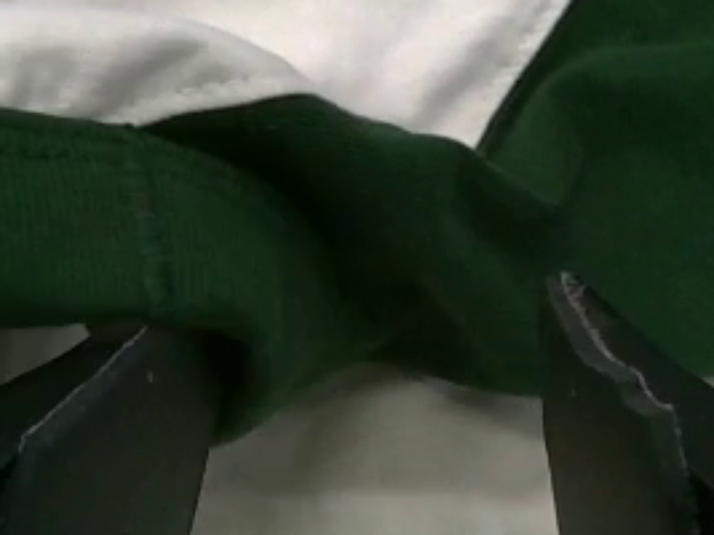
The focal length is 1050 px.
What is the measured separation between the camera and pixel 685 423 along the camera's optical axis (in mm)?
93

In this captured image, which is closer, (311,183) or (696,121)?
(311,183)

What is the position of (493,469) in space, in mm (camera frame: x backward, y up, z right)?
(-208, -39, 27)

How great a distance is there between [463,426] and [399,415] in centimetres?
1.3

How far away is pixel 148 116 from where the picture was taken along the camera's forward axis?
0.13m

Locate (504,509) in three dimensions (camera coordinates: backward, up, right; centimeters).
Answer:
(-20.5, -4.7, 2.9)

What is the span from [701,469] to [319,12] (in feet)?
0.42

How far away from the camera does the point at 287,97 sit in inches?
5.39

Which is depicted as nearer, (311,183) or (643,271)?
(311,183)

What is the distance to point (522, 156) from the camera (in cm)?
18.8

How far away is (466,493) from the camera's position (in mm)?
208

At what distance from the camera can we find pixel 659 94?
191 millimetres

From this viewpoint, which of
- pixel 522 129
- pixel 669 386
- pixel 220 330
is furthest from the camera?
pixel 522 129

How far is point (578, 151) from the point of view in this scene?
7.55 inches

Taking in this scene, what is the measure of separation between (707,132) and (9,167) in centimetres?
13.5

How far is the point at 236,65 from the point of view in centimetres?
13.4

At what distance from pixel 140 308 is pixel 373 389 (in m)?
0.10

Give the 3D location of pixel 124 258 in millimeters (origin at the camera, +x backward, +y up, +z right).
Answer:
(-115, 1, -25)

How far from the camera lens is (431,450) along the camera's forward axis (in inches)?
8.30

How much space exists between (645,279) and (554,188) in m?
0.03

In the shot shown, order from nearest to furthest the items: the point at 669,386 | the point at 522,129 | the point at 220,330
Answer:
the point at 669,386 < the point at 220,330 < the point at 522,129

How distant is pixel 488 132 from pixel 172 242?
0.09 meters

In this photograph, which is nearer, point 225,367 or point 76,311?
point 76,311
